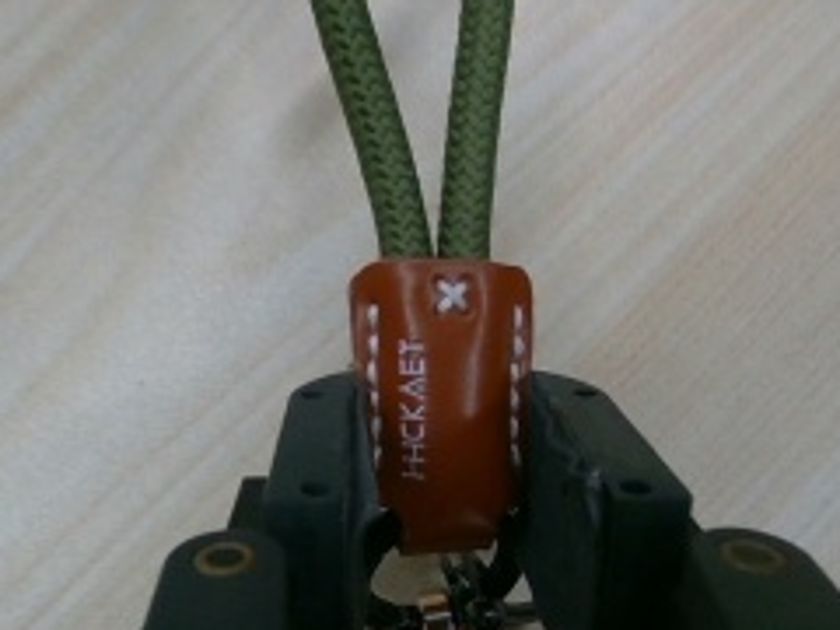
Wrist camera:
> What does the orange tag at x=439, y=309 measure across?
19 mm
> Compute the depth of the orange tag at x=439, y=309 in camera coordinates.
89 mm
